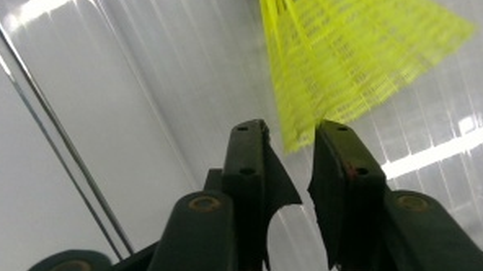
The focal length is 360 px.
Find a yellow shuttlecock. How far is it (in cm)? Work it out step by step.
Position in the image: (358, 33)
Edge pixels: (269, 65), (471, 33)
Apparent span = √((471 − 269)² + (65 − 33)²) = 205 px
Physical span ≈ 8.5 cm
Depth = focal length × physical span ÷ apparent span = 360 × 8.5 ÷ 205 = 14.9 cm
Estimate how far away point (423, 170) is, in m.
0.158
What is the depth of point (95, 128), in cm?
14.4
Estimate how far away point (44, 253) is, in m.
0.155
